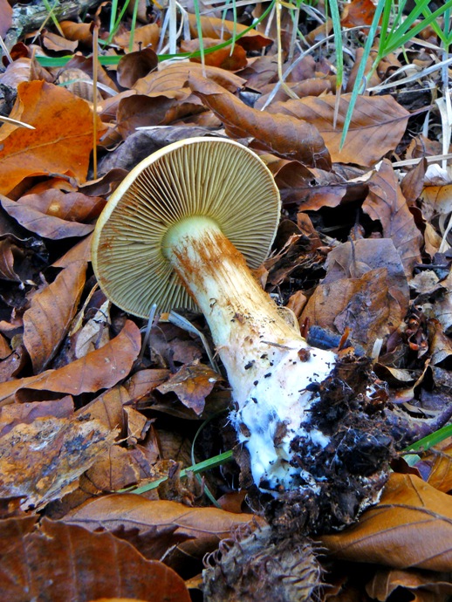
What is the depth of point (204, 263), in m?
0.202
